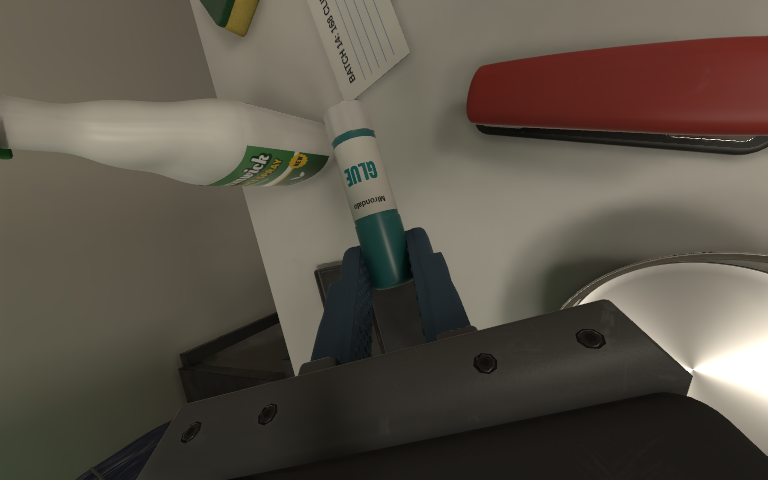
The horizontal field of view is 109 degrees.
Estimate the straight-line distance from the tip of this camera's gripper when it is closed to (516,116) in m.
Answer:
0.105

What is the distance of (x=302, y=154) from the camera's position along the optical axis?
0.252 metres

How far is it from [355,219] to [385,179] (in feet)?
0.084

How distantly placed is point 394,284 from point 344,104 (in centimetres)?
9.3

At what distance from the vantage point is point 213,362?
71.0 cm

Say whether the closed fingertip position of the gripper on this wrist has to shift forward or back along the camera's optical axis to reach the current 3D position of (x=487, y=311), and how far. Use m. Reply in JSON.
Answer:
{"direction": "forward", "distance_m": 0.076}

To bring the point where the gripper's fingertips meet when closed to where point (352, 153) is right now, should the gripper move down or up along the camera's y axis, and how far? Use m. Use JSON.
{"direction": "up", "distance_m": 0.050}

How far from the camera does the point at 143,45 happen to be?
734mm

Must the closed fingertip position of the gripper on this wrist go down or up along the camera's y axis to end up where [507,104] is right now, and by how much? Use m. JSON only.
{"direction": "up", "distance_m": 0.083}

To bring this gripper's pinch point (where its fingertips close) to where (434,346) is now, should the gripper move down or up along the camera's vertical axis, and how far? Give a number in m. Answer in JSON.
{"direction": "down", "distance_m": 0.018}

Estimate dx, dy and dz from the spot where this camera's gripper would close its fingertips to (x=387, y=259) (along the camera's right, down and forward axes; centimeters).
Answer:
(-0.1, 0.3, -1.9)

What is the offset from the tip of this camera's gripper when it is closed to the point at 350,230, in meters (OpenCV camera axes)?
(-0.038, -0.017, 0.142)

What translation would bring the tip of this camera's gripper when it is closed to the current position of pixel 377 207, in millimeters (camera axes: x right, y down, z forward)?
(-6, -23, -17)

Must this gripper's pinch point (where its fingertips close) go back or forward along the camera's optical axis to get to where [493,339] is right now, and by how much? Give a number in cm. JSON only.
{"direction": "back", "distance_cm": 9.3}

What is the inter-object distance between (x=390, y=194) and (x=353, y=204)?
0.020 m

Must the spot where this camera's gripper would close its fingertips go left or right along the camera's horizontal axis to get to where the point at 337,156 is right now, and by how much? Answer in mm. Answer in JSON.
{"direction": "left", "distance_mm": 26}

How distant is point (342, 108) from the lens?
139 millimetres

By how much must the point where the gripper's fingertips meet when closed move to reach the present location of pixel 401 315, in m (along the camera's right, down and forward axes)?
(0.014, 0.064, 0.107)

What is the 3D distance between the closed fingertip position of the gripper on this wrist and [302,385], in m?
0.094

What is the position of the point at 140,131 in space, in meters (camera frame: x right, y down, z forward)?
(-0.152, -0.068, 0.174)
